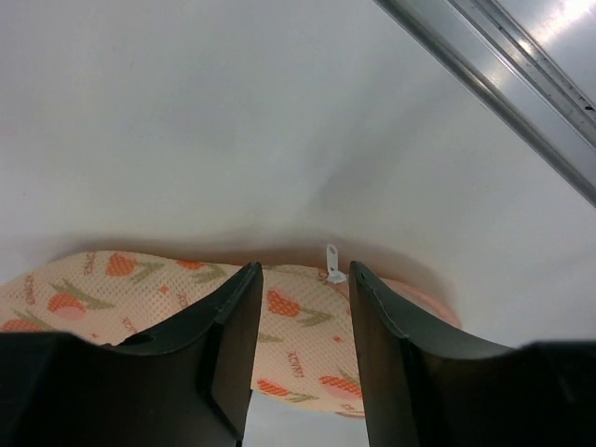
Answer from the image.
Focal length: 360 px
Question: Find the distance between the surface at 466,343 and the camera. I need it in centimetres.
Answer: 6.9

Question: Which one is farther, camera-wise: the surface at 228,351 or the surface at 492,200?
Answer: surface at 492,200

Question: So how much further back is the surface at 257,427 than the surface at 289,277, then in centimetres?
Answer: 34.8

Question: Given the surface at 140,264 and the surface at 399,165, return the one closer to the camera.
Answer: surface at 399,165

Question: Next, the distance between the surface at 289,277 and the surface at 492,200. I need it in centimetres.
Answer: 11.0

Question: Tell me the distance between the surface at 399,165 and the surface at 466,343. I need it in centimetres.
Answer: 11.4

